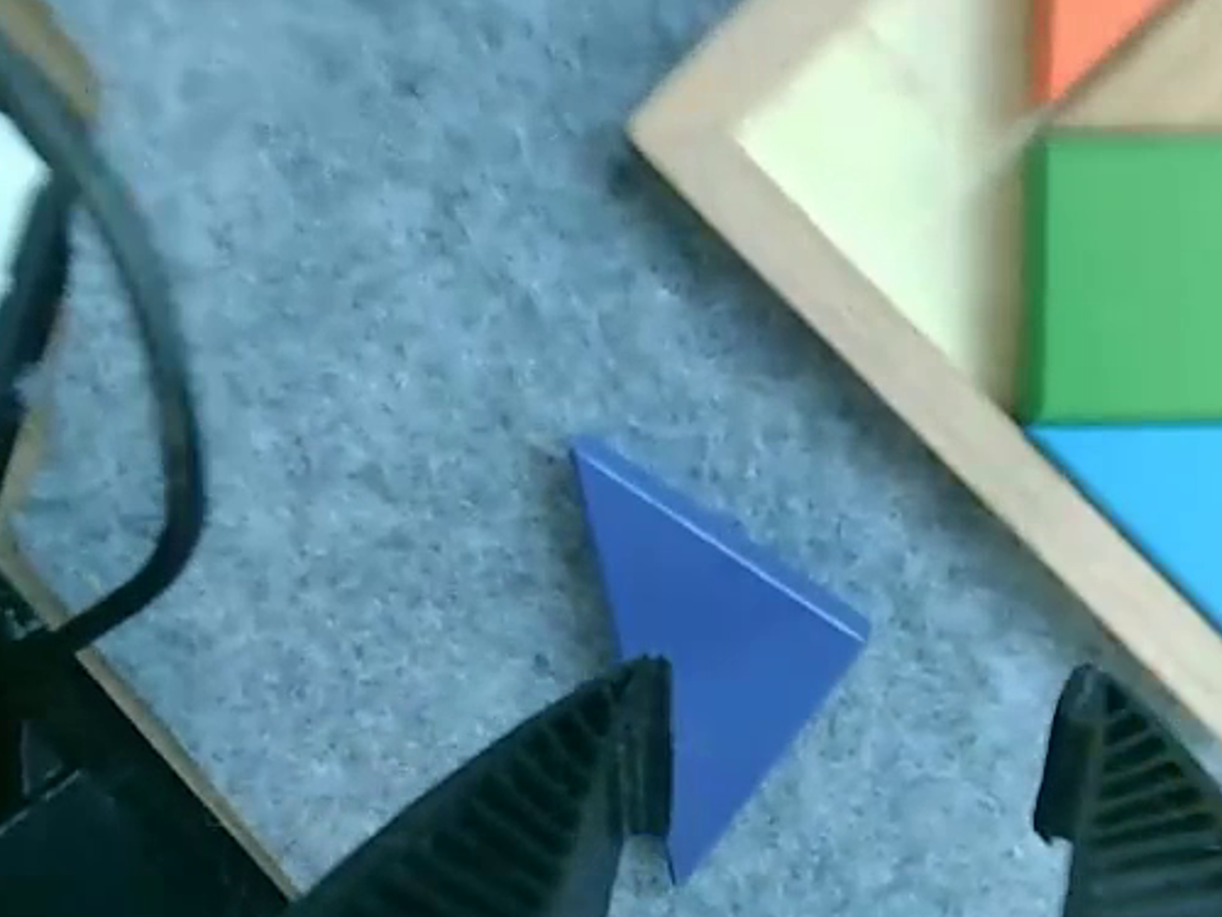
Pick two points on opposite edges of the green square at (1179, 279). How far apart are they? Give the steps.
Actual size ~ 3.4 cm
Edges: (1179, 133), (1179, 419)
Size in pixels = 419 - 133 = 286 px
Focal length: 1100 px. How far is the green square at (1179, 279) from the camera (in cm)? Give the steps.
Distance from the camera = focal length * actual size / size in pixels = 1100 * 3.4 / 286 = 13.1 cm
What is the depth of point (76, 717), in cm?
15.2
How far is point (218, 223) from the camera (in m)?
0.143
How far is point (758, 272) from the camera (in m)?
0.136
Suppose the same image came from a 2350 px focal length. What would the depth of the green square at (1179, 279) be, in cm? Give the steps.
Distance from the camera = focal length * actual size / size in pixels = 2350 * 3.4 / 286 = 27.9 cm
